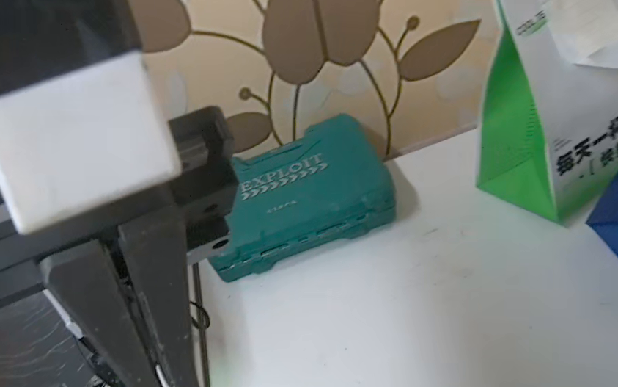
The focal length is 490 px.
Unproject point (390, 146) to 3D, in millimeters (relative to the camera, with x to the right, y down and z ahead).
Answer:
(112, -59, 800)

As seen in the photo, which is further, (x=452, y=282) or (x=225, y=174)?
(x=452, y=282)

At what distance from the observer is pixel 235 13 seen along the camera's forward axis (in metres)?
0.642

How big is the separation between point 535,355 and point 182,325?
0.414m

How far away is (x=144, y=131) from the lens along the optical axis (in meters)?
0.101

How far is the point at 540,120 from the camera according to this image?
529mm

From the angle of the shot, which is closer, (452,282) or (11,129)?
(11,129)

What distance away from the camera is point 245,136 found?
72.6 centimetres

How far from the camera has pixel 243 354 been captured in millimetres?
539

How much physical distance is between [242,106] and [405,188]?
0.241m

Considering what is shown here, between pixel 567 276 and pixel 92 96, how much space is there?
0.536 metres

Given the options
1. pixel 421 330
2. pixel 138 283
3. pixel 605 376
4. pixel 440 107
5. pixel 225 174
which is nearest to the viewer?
pixel 138 283

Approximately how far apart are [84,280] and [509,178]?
556mm

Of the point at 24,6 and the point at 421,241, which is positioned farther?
the point at 421,241

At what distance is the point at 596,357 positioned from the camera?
46.9cm

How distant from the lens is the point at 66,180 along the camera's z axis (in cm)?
9.2

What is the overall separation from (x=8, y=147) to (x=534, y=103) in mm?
543

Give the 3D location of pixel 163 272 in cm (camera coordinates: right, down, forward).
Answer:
(-4.9, 2.5, 15.9)

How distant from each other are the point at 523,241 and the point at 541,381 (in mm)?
159

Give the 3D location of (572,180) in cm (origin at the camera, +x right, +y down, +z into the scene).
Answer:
(25.3, -0.5, 56.3)

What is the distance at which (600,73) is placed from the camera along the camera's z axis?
539 mm

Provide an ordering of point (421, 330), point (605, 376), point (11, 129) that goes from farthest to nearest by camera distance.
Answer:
point (421, 330) > point (605, 376) > point (11, 129)

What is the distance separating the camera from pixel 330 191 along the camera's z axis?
626 millimetres
